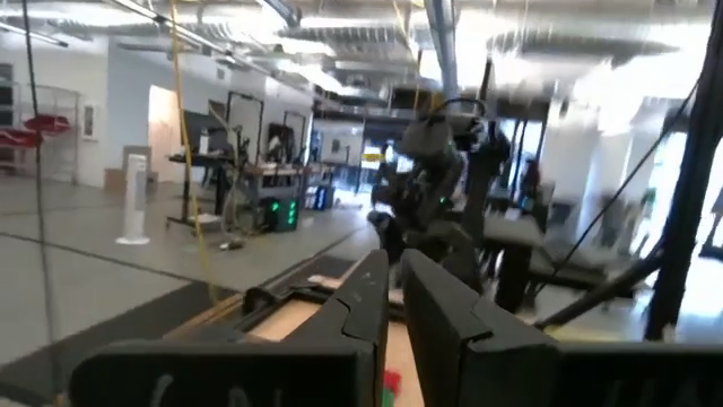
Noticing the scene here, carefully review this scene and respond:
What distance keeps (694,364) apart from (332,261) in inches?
160.00

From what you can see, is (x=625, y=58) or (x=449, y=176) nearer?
(x=449, y=176)

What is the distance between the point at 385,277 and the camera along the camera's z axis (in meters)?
0.086

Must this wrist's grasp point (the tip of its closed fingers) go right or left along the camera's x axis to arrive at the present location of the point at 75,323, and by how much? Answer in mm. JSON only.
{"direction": "left", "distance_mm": 1726}

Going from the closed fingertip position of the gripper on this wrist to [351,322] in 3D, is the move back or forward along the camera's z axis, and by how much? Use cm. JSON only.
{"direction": "back", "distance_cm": 4.5}

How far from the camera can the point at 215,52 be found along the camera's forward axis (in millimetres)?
5509

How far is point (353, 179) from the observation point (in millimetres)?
5806

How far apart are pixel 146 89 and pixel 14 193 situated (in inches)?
87.23

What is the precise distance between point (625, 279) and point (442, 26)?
386.3cm

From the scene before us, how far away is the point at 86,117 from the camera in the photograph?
5.457m

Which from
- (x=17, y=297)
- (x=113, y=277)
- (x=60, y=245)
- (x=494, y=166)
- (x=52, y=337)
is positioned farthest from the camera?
(x=60, y=245)

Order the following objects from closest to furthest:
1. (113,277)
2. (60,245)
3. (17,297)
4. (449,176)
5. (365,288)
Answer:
(365,288)
(449,176)
(17,297)
(113,277)
(60,245)

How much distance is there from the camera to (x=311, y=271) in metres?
3.644

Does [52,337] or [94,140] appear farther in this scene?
[94,140]

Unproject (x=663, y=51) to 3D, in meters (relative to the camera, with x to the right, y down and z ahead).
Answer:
(3.306, -1.717, 4.001)

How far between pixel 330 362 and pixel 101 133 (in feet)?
22.407

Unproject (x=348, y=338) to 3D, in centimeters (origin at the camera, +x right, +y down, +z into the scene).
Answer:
(-0.3, 2.1, 5.9)

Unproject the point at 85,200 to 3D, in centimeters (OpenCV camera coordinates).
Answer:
(-394.4, -8.9, 511.6)

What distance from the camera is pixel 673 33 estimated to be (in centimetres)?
384.4

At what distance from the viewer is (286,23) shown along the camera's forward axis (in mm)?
4669

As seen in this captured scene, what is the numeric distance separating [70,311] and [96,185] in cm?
405.7

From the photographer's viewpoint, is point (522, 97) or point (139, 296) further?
point (522, 97)

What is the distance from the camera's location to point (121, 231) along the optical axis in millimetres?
4159

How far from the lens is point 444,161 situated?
18.40 inches

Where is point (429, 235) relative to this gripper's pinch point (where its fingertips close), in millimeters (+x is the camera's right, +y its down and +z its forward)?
(74, 18, 361)

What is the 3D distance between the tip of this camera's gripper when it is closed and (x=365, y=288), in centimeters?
3.3

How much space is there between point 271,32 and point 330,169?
2.093m
